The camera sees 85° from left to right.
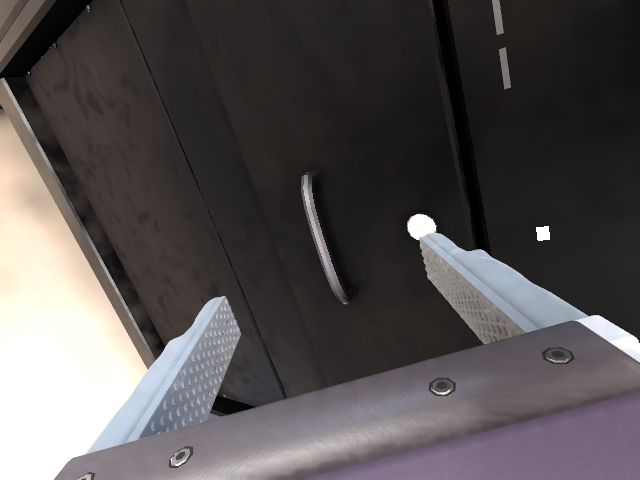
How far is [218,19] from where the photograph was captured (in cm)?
25.4

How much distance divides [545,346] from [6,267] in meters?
0.75

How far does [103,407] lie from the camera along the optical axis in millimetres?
674

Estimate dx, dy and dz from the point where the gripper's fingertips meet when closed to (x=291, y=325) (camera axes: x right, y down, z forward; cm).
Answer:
(-3.4, 6.7, 19.4)

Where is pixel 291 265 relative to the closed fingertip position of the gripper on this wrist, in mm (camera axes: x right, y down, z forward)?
(-30, -1, 138)

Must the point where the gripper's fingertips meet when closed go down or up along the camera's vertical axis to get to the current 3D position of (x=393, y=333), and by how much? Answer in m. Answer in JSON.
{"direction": "down", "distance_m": 0.053}

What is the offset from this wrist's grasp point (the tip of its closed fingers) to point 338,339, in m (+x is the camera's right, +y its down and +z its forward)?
(0.014, 0.069, 0.147)

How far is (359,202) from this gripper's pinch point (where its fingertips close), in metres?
0.09

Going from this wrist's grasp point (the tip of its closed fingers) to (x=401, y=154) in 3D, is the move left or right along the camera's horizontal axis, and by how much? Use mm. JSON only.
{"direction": "right", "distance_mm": 49}

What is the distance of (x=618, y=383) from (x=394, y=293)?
0.732 feet

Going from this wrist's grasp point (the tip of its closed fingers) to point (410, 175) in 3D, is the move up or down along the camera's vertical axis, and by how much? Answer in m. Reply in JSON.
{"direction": "up", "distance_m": 0.067}

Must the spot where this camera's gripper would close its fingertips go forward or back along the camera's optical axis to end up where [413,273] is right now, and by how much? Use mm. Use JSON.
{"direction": "forward", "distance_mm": 74}

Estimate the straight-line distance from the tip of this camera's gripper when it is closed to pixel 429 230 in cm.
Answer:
9.0

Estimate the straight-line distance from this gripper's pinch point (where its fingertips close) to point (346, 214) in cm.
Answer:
9.6

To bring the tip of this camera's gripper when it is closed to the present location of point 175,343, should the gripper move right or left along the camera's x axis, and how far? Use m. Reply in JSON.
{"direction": "left", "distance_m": 0.063}

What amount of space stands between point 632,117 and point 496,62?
0.226 ft

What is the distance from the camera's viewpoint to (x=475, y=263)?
129mm

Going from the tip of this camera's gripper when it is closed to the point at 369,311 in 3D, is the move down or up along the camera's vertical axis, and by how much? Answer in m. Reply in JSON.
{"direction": "down", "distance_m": 0.035}

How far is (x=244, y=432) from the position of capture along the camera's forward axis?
0.221ft

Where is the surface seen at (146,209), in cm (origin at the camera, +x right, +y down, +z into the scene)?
(-21.3, -3.7, 43.1)
